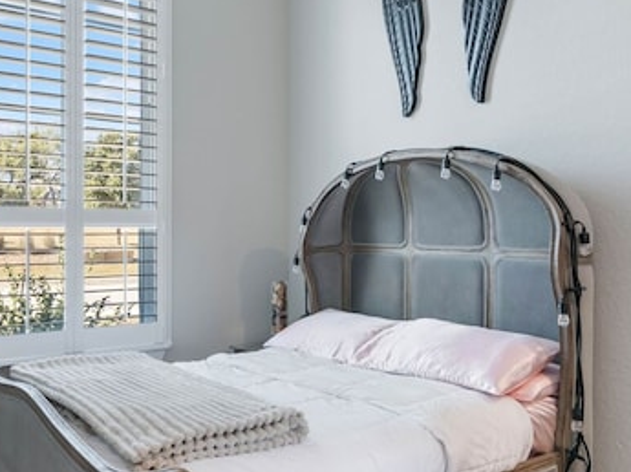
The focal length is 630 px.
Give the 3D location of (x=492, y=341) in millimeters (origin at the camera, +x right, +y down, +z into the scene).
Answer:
(649, 392, 2466)

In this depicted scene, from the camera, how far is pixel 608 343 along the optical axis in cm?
258

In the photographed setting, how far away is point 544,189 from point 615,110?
45 cm

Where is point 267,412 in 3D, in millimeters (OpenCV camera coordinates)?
(-135, 486, 1740)

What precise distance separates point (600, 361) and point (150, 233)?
2166mm

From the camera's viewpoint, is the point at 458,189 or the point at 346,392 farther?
the point at 458,189

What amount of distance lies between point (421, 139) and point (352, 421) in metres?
1.68

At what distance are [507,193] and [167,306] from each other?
5.93 feet

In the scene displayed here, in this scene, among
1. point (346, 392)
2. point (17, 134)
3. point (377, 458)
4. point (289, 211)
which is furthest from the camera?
point (289, 211)

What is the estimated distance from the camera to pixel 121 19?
126 inches

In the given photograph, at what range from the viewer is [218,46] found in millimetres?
3638

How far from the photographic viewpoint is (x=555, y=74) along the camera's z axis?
2732 mm

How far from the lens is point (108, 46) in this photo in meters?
3.15

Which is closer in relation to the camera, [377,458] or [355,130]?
[377,458]

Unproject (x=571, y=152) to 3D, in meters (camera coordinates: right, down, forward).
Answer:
(1.01, -0.33, 2.69)

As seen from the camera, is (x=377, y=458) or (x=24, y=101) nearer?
(x=377, y=458)

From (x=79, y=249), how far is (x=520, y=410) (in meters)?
2.09

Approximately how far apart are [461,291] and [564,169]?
0.66 metres

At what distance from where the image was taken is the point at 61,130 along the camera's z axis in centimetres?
298

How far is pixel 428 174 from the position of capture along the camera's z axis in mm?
3023

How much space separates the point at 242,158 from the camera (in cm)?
376

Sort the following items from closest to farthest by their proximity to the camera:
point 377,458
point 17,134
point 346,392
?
point 377,458
point 346,392
point 17,134

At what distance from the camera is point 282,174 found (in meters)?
3.98
